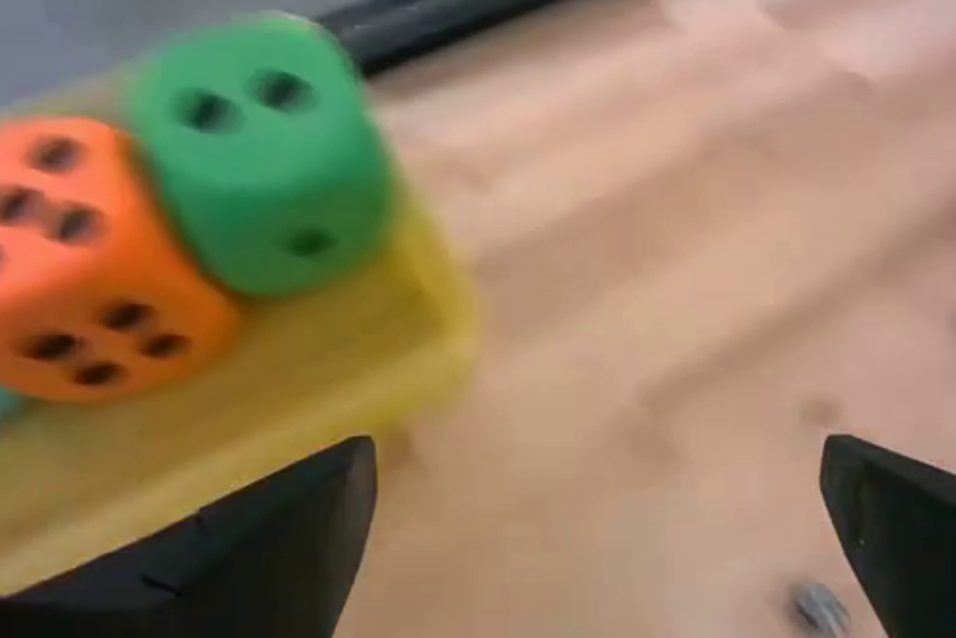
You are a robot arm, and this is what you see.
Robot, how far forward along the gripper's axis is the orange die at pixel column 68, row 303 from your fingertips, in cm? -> 10.6 cm
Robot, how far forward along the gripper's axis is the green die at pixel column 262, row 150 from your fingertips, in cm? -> 13.1 cm
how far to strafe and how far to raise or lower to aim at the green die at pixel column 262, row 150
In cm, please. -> left by 11.0 cm, then up by 4.6 cm
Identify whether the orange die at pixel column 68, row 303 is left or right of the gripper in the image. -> left
